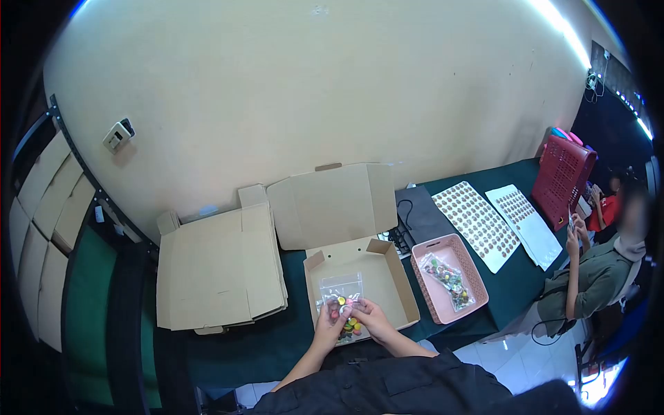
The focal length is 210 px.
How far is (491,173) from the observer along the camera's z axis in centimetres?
106.9

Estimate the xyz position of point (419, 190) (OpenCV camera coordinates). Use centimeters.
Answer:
(41.0, -10.2, 98.5)

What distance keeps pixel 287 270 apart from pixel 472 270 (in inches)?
28.66

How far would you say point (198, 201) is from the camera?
2.353 feet

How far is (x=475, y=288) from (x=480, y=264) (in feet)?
0.380

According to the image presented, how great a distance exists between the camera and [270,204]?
77.2 cm

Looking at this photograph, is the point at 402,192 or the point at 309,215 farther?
the point at 402,192

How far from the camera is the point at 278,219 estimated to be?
79.0cm

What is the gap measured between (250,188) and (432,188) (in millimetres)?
842

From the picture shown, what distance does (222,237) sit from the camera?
64.1 centimetres

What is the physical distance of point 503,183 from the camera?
1036 millimetres

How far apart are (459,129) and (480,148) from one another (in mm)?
224

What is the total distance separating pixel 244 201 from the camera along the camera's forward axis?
2.361 feet

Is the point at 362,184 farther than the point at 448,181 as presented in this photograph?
No

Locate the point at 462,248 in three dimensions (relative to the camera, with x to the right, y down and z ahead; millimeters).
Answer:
(513, 154, 742)

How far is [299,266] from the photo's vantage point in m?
0.801

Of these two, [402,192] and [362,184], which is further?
[402,192]

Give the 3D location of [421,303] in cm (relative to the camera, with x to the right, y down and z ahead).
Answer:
(30.9, 33.5, 66.8)

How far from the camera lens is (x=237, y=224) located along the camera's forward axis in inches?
26.56

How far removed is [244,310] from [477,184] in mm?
1261

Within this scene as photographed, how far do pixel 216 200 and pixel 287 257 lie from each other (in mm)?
364
